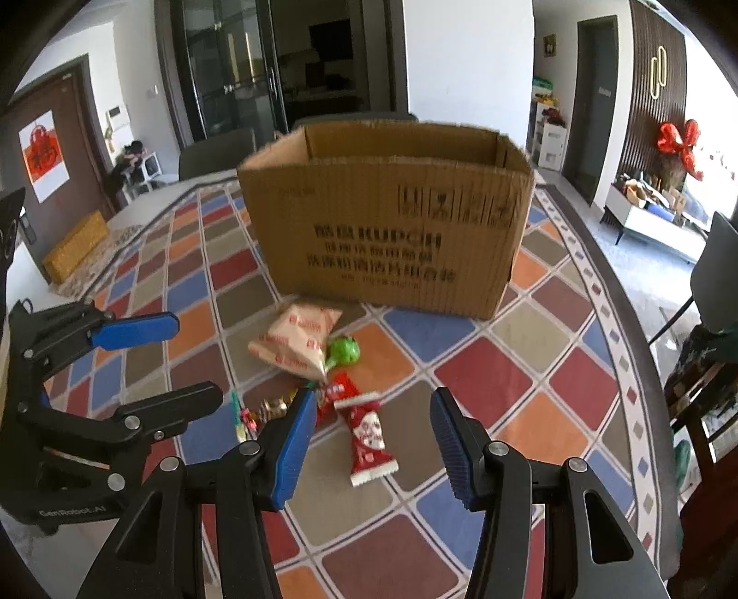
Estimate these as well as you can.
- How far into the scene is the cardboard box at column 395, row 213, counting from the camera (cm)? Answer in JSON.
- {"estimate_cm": 19.5}
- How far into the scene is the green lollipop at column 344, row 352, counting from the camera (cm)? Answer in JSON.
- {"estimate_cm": 22.6}
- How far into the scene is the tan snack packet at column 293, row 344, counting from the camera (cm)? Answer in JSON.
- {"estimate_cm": 21.9}
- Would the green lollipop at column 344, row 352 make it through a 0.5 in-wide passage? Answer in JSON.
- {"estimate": false}
